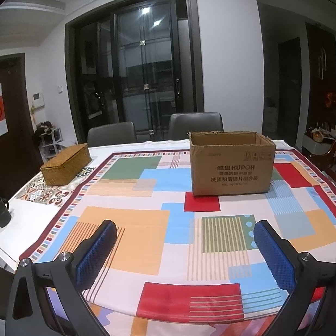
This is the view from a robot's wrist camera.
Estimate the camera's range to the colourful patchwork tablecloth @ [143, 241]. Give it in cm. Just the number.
35.2
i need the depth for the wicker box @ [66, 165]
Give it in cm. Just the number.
63.1
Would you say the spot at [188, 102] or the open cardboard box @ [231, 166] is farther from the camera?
spot at [188, 102]
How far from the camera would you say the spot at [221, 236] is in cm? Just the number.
33.6
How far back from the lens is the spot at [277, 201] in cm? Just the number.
39.9
